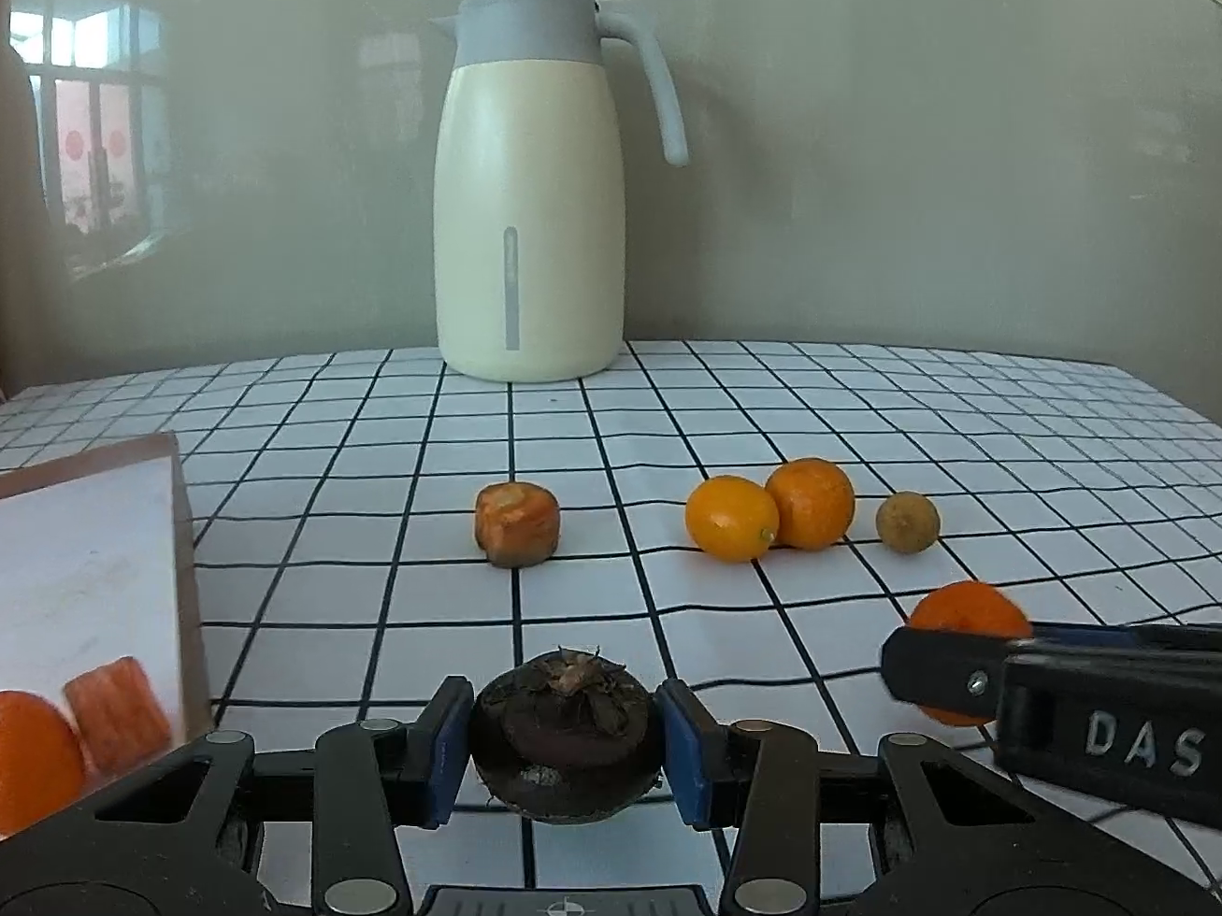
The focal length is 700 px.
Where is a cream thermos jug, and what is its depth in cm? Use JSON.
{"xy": [530, 191], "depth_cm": 40.1}
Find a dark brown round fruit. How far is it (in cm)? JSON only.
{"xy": [563, 737], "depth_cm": 12.4}
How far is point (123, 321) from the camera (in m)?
0.54
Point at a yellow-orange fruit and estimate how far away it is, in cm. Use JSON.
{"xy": [733, 518], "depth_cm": 26.1}
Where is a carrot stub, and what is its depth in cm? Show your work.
Pixel: (518, 524)
Opposite edges: (472, 525), (560, 525)
Apparent size = 560 - 472 = 88 px
Actual size ≈ 3.4 cm
Distance = focal length × actual size / apparent size = 700 × 3.4 / 88 = 27.0 cm
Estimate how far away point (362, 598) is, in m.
0.25
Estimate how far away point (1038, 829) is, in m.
0.06
